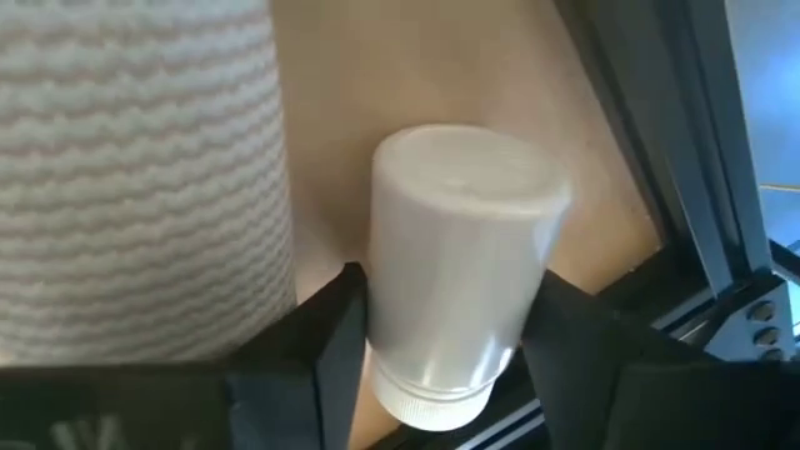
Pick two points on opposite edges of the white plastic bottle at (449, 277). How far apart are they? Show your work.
Actual size ≈ 3.6 cm
Edge pixels: (369, 274), (540, 282)
Size in the image = sqrt((540 - 369)^2 + (282 - 274)^2) = 171 px
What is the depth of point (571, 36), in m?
0.090
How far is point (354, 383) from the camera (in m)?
0.088
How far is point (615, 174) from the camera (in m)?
0.114
